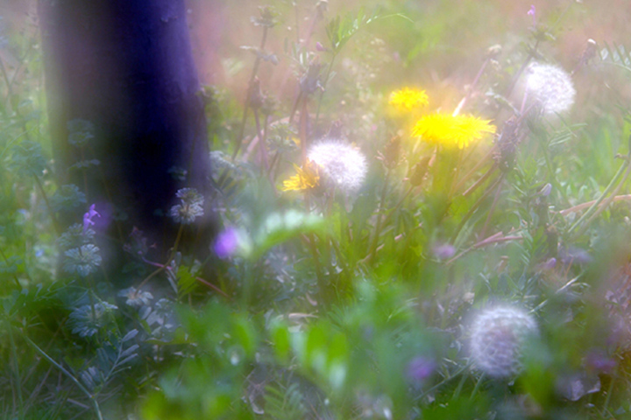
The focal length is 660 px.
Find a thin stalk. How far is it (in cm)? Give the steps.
Position in the image: (245, 105)
Opposite edges: (219, 185), (266, 26)
Apparent size = √((266 − 219)² + (185 − 26)²) = 166 px
Physical size ≈ 11.4 cm
Distance = focal length × physical size / apparent size = 660 × 11.4 / 166 = 45.3 cm
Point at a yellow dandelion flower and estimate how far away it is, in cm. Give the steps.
Position in the image: (451, 129)
Opposite edges: (412, 129), (494, 129)
Apparent size = 494 − 412 = 82 px
Physical size ≈ 4.7 cm
Distance = focal length × physical size / apparent size = 660 × 4.7 / 82 = 37.8 cm
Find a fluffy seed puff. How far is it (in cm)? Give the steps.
Position in the image: (500, 339)
Opposite edges: (485, 373), (514, 307)
Apparent size = √((514 − 485)² + (373 − 307)²) = 72 px
Physical size ≈ 3.5 cm
Distance = focal length × physical size / apparent size = 660 × 3.5 / 72 = 32.1 cm
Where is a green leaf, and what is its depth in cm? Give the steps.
Position in the image: (285, 229)
Opposite edges: (255, 241), (319, 216)
Apparent size = √((319 − 255)² + (241 − 216)²) = 69 px
Physical size ≈ 3.5 cm
Distance = focal length × physical size / apparent size = 660 × 3.5 / 69 = 33.5 cm
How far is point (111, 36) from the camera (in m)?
0.362
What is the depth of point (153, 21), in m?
0.368
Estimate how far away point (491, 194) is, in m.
0.425
